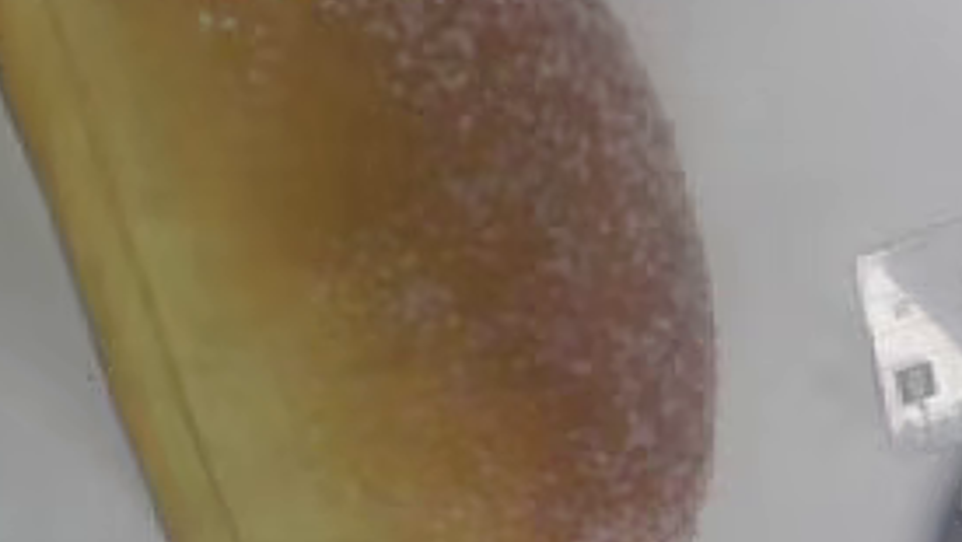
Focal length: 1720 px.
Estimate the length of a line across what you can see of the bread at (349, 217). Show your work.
Actual size: about 5.8 cm
Endpoints: (90, 310), (656, 107)
Size in pixels = sqrt((656 - 90)^2 + (310 - 107)^2) = 601 px
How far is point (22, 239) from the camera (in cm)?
20.4
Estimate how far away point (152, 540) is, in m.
0.218
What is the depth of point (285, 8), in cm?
15.0
